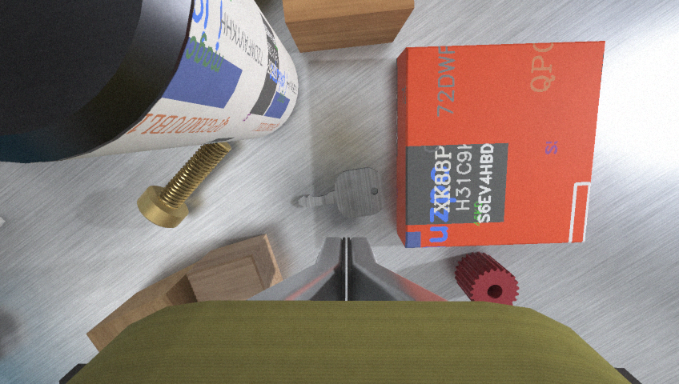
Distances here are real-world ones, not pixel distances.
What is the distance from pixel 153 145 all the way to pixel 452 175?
126 mm

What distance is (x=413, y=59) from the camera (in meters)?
0.147

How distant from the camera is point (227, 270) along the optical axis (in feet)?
0.513

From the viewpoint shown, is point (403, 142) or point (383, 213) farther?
point (383, 213)

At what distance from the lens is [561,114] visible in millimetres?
152

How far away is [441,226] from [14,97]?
0.150m

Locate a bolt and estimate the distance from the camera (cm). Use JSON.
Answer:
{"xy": [182, 185], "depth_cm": 16.6}

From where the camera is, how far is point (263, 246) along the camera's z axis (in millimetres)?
176

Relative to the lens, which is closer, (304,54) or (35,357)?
(304,54)

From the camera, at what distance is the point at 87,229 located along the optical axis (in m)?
0.186

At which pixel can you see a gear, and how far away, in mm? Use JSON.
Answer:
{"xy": [485, 275], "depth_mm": 167}

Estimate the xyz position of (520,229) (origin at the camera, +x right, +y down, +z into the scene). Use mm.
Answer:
(86, 18, 161)

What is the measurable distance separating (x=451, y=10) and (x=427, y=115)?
2.35 inches

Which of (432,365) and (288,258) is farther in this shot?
(288,258)

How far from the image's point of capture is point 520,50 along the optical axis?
0.147 m

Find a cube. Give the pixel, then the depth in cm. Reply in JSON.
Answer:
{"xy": [235, 271], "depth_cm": 15.7}

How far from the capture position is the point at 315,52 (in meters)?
0.170

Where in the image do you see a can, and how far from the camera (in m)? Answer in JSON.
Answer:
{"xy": [137, 77], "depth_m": 0.046}

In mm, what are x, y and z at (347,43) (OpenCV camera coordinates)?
(4, -71, 162)

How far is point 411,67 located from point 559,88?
0.066 m

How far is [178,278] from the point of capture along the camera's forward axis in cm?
16.8

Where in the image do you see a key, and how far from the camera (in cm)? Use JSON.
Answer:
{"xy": [352, 194], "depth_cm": 18.0}

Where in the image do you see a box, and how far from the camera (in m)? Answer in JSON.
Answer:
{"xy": [496, 142], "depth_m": 0.154}
